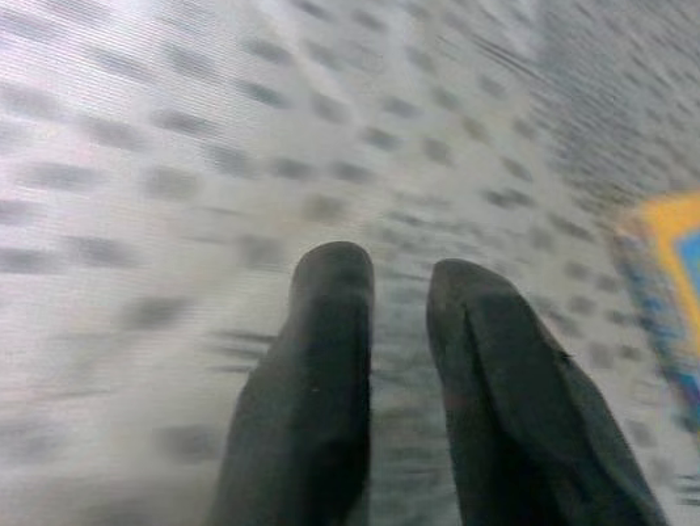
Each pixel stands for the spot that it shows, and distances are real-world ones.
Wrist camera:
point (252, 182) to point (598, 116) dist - 16.0 centimeters
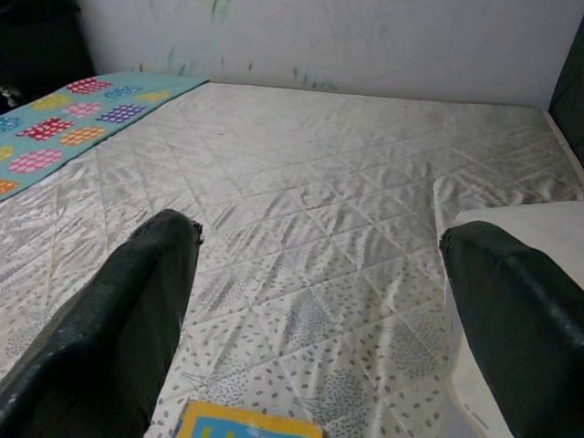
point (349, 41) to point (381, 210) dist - 76.1 centimeters
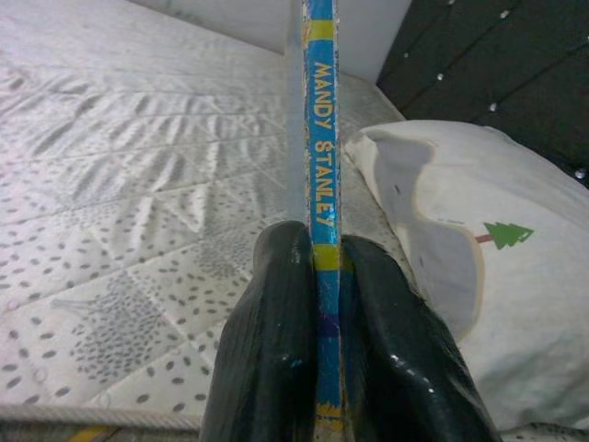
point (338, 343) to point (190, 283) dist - 32.6 centimeters
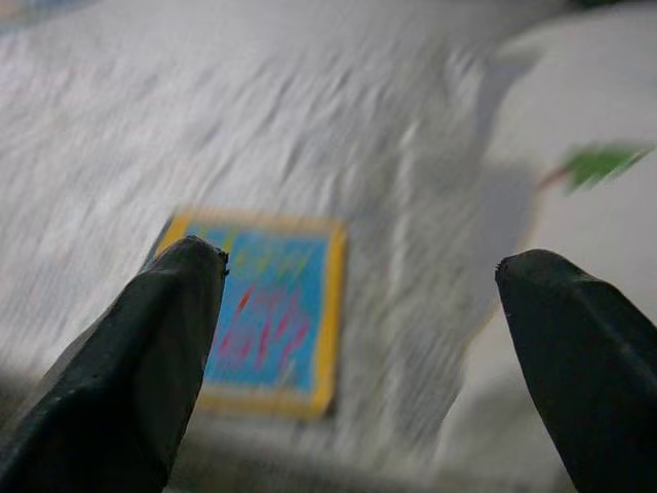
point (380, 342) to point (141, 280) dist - 27.6 centimeters
